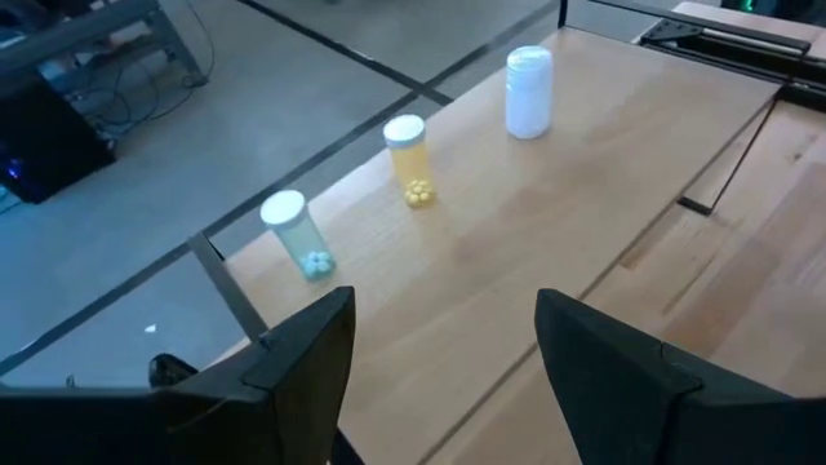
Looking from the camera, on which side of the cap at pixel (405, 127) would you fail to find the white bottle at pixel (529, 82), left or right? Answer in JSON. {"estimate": "left"}
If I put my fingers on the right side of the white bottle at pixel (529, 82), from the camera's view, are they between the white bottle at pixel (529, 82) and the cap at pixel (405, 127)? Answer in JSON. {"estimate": "no"}
